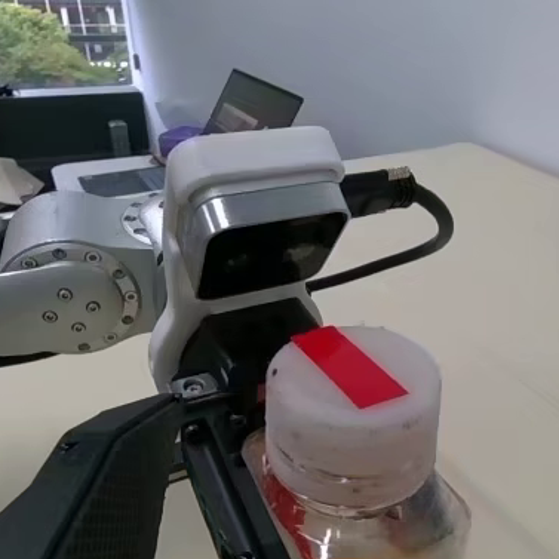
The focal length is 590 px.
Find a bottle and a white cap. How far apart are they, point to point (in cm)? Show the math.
Bottle: at (374, 527), depth ≈ 13.5 cm
White cap: at (337, 452), depth ≈ 12.2 cm
Gap in the image plane ≈ 2.1 cm
Depth gap = 13.5 - 12.2 = 1.3 cm
Distance = sqrt(gap in the image plane^2 + depth gap^2) = sqrt(2.1^2 + 1.3^2) = 2.5 cm
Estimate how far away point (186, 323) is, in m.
0.190
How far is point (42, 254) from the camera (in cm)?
21.9
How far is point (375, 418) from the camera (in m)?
0.119
